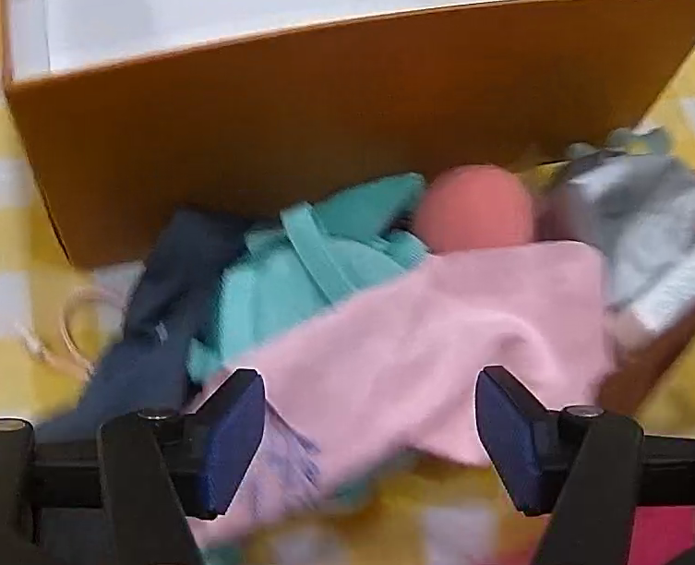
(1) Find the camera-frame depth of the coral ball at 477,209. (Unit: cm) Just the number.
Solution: 26.4
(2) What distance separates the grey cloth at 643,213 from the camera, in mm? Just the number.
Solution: 263
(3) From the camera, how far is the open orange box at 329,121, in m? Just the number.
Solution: 0.245
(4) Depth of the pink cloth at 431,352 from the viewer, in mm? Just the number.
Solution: 235
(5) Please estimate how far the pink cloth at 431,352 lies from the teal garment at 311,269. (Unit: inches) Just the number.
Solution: 2.0
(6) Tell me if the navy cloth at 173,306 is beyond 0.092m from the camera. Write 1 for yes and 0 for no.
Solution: 1
